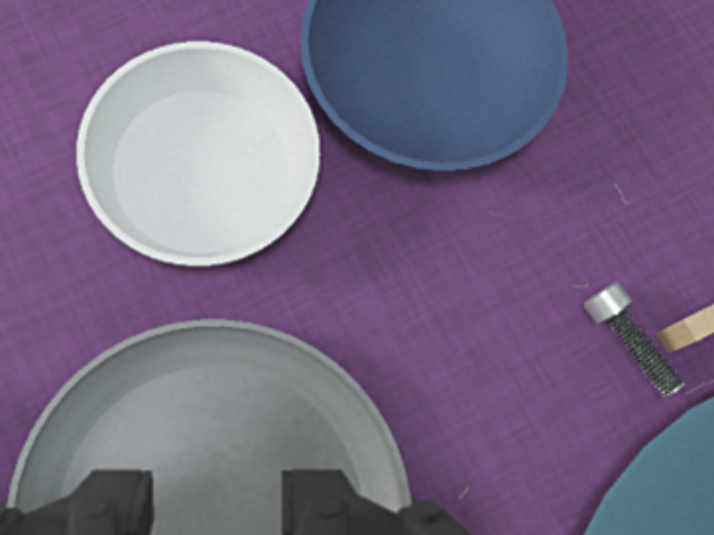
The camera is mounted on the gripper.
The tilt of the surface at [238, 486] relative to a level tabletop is 0°.
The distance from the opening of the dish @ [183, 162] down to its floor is 0.8 in.
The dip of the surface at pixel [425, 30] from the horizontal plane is 0°.
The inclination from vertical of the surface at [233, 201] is 90°.
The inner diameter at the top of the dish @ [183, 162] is 3.3 in.
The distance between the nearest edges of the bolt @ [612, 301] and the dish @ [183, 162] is 4.4 in.
